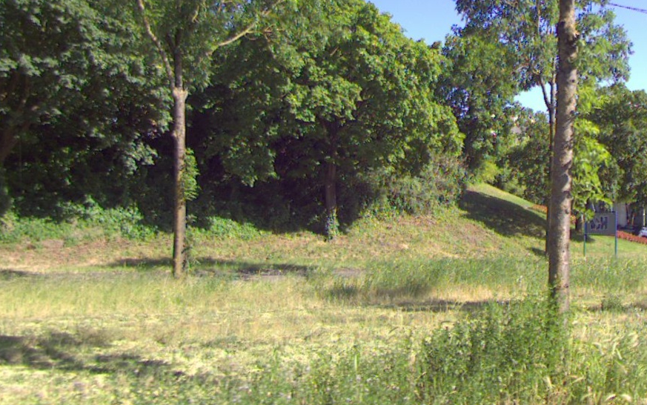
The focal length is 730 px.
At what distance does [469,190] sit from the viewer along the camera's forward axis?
4126 cm

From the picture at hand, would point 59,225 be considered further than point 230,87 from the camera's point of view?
No

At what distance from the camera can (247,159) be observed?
27.3 meters

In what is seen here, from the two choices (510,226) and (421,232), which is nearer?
(421,232)

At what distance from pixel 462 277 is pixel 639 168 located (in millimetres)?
26943

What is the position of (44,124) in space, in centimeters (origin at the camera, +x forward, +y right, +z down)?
(3370, -1241, -335)

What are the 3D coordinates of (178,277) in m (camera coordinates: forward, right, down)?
(14.29, -2.76, 1.38)

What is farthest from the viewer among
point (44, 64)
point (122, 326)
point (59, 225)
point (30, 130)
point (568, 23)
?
point (30, 130)

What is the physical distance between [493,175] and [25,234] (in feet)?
111

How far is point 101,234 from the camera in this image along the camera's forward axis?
1052 inches

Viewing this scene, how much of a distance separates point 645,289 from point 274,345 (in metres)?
8.92

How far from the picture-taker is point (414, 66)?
89.5 ft

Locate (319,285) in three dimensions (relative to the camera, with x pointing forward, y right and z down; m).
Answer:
(12.92, -0.05, 1.41)

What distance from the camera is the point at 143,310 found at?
10611mm

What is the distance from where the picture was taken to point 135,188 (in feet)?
98.1

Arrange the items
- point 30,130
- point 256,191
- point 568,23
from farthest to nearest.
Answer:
point 256,191
point 30,130
point 568,23

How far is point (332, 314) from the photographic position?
1005 centimetres

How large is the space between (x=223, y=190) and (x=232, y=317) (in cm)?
2379

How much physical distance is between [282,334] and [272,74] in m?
18.6

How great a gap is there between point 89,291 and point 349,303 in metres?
4.00

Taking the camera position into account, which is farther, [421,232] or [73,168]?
[421,232]

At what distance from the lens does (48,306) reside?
35.4 ft

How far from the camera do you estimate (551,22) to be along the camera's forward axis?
4.71 m
